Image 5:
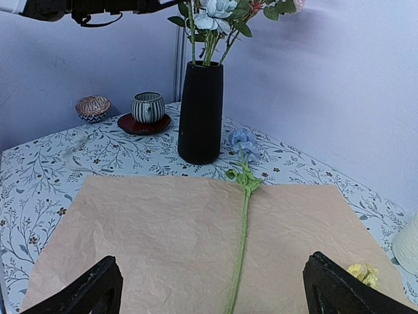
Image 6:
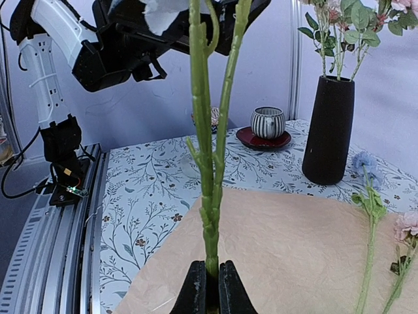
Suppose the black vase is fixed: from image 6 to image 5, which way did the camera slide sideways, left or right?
right
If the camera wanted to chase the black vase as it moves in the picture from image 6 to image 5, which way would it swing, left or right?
left
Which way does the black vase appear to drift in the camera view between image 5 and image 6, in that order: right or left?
right
